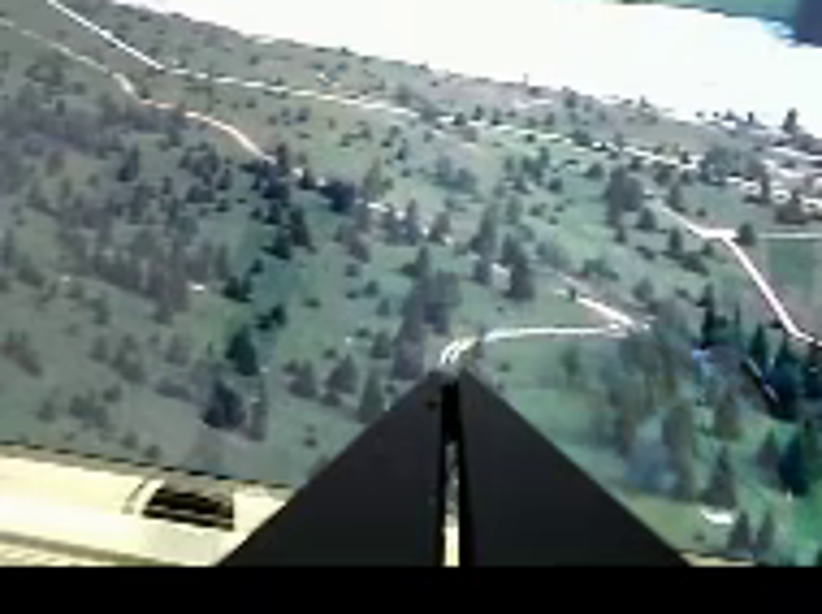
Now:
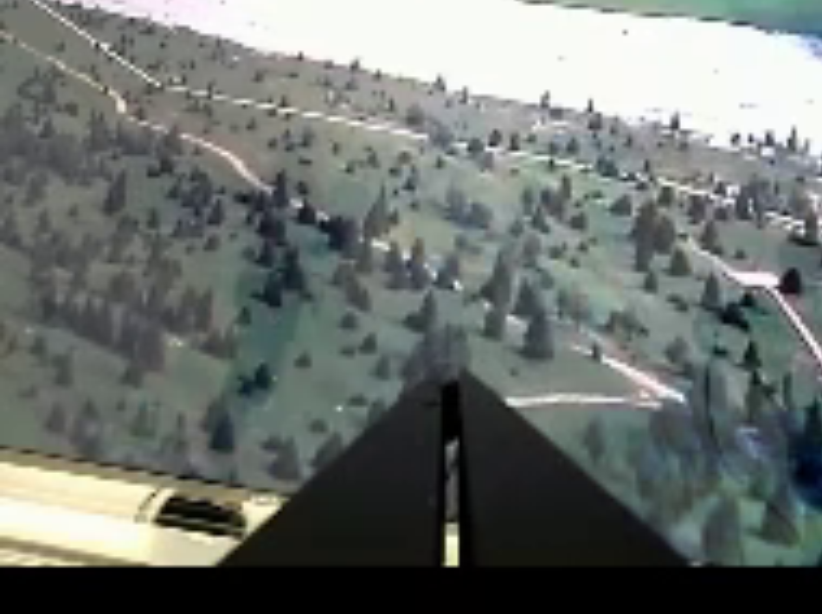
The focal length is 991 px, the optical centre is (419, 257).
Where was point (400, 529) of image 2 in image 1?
on the gripper
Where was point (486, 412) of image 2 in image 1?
on the gripper
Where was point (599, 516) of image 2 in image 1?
on the gripper
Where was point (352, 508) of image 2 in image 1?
on the gripper
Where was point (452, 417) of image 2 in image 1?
on the gripper
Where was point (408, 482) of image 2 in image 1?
on the gripper
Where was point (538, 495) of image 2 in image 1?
on the gripper
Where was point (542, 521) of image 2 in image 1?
on the gripper
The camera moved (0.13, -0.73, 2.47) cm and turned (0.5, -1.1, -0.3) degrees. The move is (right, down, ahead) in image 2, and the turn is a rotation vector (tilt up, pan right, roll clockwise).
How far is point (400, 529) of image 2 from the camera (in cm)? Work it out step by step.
Same point in image 1: it moves with the camera, so can't triangulate
Estimated depth ≈ 10.9 cm
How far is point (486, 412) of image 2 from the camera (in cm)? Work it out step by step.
Same point in image 1: it moves with the camera, so can't triangulate
Estimated depth ≈ 14.6 cm
